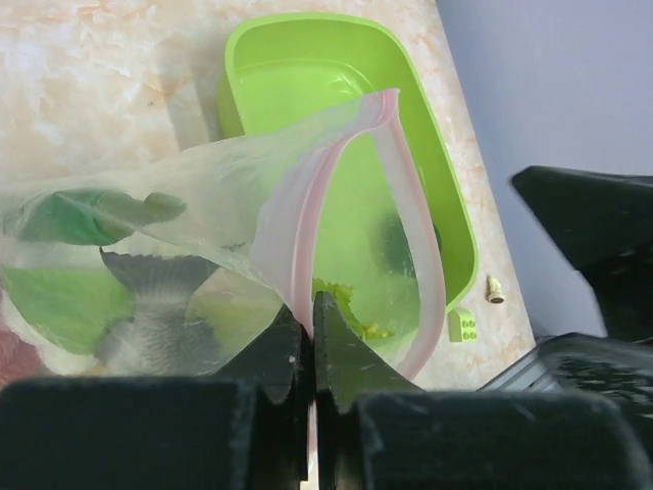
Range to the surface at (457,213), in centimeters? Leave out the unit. 57.3
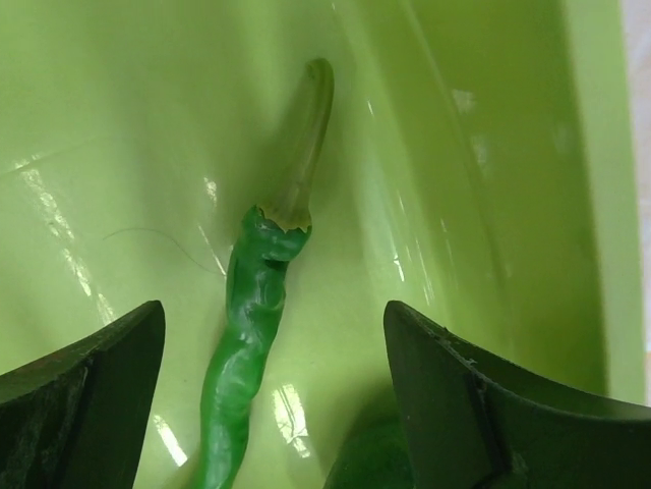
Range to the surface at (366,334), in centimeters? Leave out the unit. 18.8
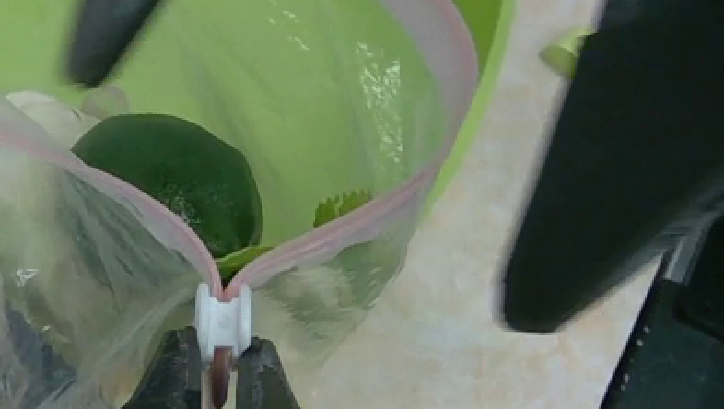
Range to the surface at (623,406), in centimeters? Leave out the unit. 47.1
